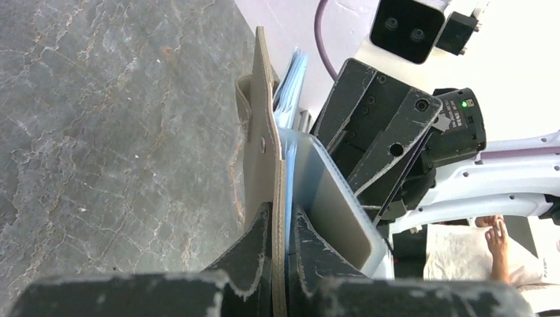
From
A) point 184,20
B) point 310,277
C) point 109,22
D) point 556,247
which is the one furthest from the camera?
point 556,247

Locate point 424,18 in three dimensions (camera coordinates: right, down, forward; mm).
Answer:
(88, -85, 205)

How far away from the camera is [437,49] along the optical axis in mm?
220

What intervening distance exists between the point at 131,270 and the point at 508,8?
2.204 feet

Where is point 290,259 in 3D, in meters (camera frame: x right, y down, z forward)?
(0.003, 0.026, 0.086)

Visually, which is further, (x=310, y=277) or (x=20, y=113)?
(x=20, y=113)

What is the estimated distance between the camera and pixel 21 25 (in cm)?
25.6

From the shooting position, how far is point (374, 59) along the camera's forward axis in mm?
233

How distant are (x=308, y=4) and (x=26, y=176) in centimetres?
52.8

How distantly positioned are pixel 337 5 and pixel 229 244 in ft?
1.498

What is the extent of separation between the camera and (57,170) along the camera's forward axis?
0.246 metres

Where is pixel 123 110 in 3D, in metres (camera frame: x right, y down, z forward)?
(-0.143, -0.044, 0.315)

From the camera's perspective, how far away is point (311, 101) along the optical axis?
731mm

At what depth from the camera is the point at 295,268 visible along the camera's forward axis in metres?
0.077

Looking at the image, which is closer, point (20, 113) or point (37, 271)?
point (37, 271)

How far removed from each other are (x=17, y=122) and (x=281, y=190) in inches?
8.53

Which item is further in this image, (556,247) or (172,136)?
(556,247)

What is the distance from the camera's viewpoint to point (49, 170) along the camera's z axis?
24.1cm

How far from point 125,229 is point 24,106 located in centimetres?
11.5

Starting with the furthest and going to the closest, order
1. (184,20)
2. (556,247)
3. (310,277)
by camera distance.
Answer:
(556,247)
(184,20)
(310,277)

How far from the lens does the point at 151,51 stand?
372mm

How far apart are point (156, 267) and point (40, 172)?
4.67 inches

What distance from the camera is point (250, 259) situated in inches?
3.29
